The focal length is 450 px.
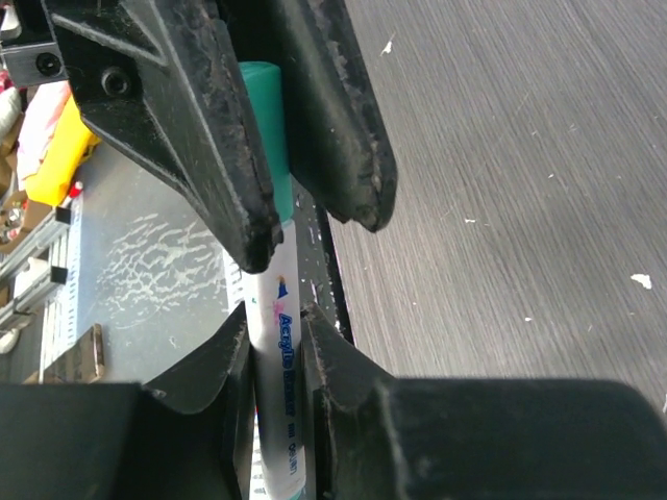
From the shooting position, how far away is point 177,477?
0.162ft

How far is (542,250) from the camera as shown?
30.1 centimetres

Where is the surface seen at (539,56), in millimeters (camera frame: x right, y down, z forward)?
(143, -136, 333)

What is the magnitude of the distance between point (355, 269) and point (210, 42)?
31.0cm

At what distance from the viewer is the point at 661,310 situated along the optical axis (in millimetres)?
259

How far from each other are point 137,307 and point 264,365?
20.08 inches

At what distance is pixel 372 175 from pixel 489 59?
0.32m

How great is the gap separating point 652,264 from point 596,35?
6.13 inches

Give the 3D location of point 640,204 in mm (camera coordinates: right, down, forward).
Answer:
(175, -26, 276)

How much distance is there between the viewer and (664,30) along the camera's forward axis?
292 millimetres

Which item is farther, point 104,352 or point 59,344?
point 59,344

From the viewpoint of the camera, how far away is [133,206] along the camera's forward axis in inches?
24.55

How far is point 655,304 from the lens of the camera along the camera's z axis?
10.27 inches

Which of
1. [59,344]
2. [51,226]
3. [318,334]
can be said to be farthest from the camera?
[51,226]

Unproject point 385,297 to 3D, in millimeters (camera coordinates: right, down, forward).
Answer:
(39, 37, 357)

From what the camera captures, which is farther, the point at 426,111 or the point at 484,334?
the point at 426,111

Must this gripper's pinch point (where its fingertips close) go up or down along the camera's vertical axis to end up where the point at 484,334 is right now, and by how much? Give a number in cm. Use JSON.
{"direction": "down", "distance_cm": 3.6}

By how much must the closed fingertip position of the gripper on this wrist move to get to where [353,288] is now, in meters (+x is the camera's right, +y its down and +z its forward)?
(0.035, 0.012, 0.229)

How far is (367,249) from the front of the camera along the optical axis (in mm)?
377

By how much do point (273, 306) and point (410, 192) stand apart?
11.18 inches

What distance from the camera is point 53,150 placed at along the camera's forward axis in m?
0.71

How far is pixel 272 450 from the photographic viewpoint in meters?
0.11

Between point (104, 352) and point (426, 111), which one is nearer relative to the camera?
point (426, 111)

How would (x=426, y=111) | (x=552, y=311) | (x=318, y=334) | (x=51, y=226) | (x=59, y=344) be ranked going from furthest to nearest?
(x=51, y=226) → (x=59, y=344) → (x=426, y=111) → (x=552, y=311) → (x=318, y=334)

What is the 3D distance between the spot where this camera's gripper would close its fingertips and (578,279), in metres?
0.21

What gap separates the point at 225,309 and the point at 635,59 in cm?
38.1

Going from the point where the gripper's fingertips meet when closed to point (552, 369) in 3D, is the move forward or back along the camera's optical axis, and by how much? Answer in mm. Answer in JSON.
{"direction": "forward", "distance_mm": 132}
